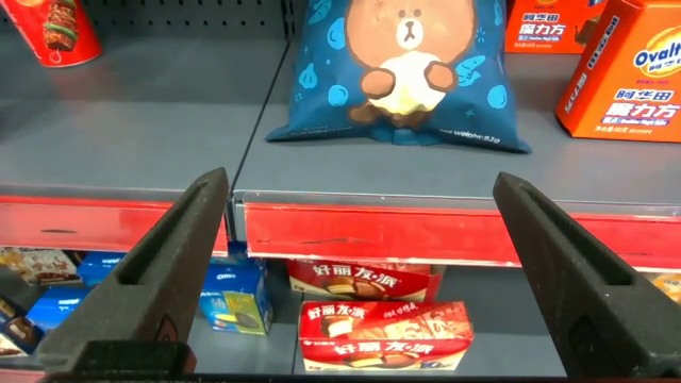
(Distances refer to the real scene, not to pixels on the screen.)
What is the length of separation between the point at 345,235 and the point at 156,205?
13.7 centimetres

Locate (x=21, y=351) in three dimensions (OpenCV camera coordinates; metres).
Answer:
(-0.507, 0.258, 0.550)

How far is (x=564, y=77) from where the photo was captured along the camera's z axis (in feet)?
1.20

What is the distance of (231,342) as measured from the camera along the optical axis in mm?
571

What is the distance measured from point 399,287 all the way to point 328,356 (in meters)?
0.16

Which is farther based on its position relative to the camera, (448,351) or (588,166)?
(448,351)

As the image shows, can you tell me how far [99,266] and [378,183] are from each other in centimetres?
49.9

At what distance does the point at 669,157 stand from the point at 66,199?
45.7 centimetres

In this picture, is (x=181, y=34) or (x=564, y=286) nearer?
(x=564, y=286)

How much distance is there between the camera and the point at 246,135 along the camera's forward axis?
11.65 inches

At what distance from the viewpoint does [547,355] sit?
55.7cm

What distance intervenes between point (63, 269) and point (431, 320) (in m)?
0.65

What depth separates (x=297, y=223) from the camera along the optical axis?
0.25m

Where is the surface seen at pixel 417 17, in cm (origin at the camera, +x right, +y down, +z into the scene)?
(5.0, -11.1, 22.0)

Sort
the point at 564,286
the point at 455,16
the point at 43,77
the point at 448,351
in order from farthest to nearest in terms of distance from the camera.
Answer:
the point at 448,351 > the point at 43,77 > the point at 455,16 > the point at 564,286

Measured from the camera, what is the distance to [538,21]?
388mm

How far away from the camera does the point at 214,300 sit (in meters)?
0.52

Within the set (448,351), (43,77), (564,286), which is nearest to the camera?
(564,286)

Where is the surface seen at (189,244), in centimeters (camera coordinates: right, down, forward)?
(-3.8, 1.4, 8.9)

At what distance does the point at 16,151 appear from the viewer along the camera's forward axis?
28.7 centimetres

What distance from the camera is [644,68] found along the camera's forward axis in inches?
9.46

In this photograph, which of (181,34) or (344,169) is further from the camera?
(181,34)

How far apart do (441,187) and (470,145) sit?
0.05 metres
